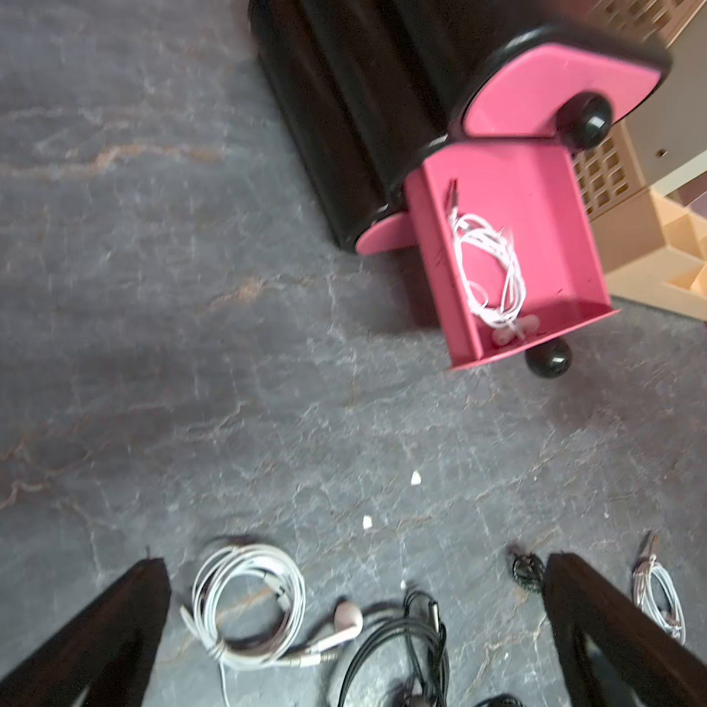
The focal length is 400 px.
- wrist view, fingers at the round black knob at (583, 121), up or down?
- Up.
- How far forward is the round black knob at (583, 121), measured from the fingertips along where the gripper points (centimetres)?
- 19.4 cm.
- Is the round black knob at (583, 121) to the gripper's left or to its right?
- Right.
